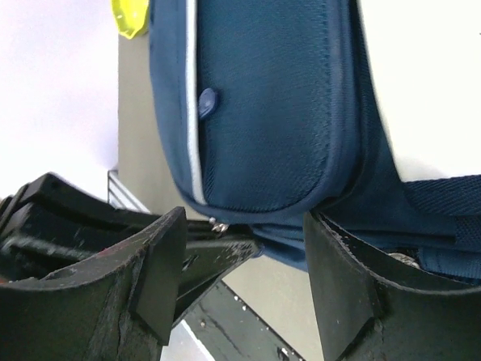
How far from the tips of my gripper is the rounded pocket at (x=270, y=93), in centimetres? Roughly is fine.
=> ~6 centimetres
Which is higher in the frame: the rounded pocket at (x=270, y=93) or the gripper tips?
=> the rounded pocket at (x=270, y=93)
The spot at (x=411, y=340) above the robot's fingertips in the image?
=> no
